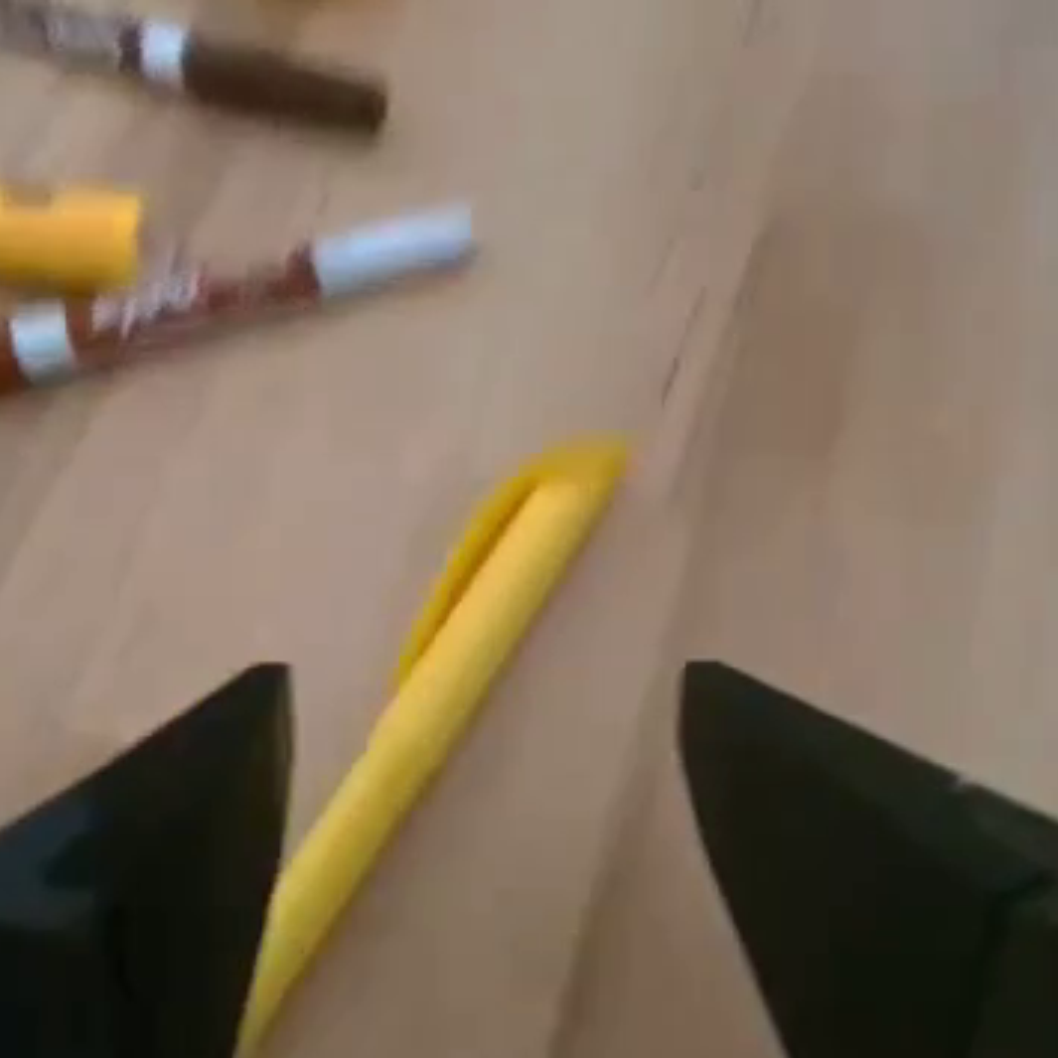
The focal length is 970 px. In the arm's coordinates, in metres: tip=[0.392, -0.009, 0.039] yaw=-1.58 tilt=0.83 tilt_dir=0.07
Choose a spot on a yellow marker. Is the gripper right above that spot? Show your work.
Yellow marker: at (445, 672)
Spot straight below the gripper: (500, 802)
Offset right in the image ~ -0.008 m
Offset up in the image ~ 0.018 m
Image right, in the arm's axes = (cos(yaw), sin(yaw)) = (cos(-1.58), sin(-1.58)) = (-0.009, -1.000)
Image up, in the arm's axes = (-sin(yaw), cos(yaw)) = (1.000, -0.009)
Move = offset right * image right + offset up * image up = -0.008 * (-0.009, -1.000) + 0.018 * (1.000, -0.009) = (0.018, 0.008) m
Target = tip + move = (0.392, -0.009) + (0.018, 0.008) = (0.410, -0.001) m
Distance to move = sqrt(0.018**2 + 0.008**2) = 0.01970 m
Lined up (within 0.02 m)? 0.01970 < 0.02, so yes
